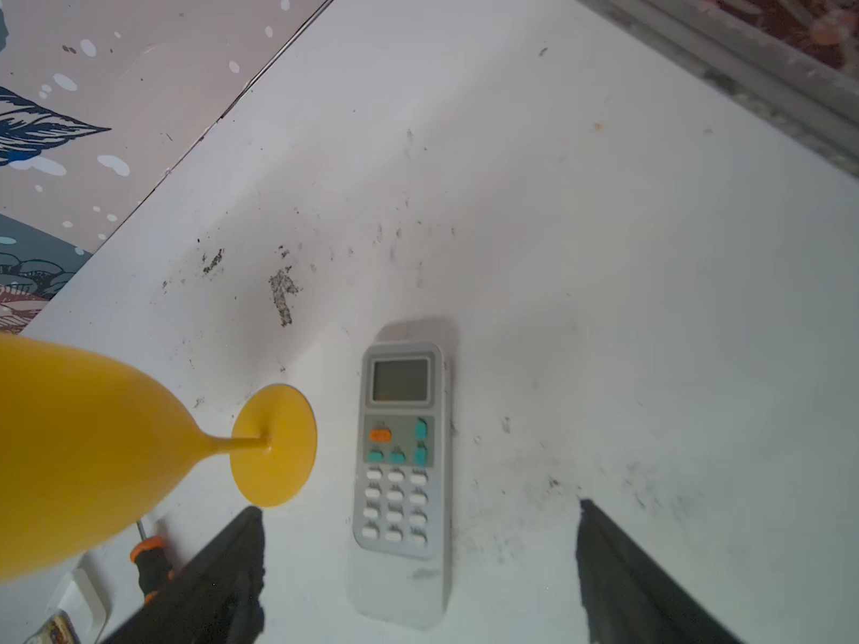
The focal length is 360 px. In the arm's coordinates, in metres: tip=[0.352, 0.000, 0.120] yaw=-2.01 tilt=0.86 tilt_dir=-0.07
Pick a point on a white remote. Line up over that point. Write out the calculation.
White remote: pixel (400, 578)
Going straight down, the gripper lands at: (499, 483)
Gap right in the image: about -0.050 m
Gap up in the image: about -0.042 m
Image right, in the arm's axes = (cos(yaw), sin(yaw)) = (cos(-2.01), sin(-2.01)) = (-0.425, -0.905)
Image up, in the arm's axes = (-sin(yaw), cos(yaw)) = (0.905, -0.425)
Move = gap right * image right + gap up * image up = -0.050 * (-0.425, -0.905) + (-0.042) * (0.905, -0.425) = (-0.017, 0.063) m
Target = tip + move = (0.352, 0.000) + (-0.017, 0.063) = (0.335, 0.063) m
Length of the move = sqrt((-0.017)^2 + 0.063^2) = 0.065 m
Lined up to begin with (within 0.02 m)? 0.065 >= 0.02, so no
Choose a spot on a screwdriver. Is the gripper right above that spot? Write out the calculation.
Screwdriver: pixel (150, 560)
Going straight down, the gripper lands at: (499, 483)
Gap right in the image: about -0.240 m
Gap up in the image: about -0.052 m
Image right, in the arm's axes = (cos(yaw), sin(yaw)) = (cos(-2.01), sin(-2.01)) = (-0.425, -0.905)
Image up, in the arm's axes = (-sin(yaw), cos(yaw)) = (0.905, -0.425)
Move = gap right * image right + gap up * image up = -0.240 * (-0.425, -0.905) + (-0.052) * (0.905, -0.425) = (0.055, 0.239) m
Target = tip + move = (0.352, 0.000) + (0.055, 0.239) = (0.407, 0.239) m
Length of the move = sqrt(0.055^2 + 0.239^2) = 0.245 m
Lined up (within 0.02 m)? 0.245 >= 0.02, so no
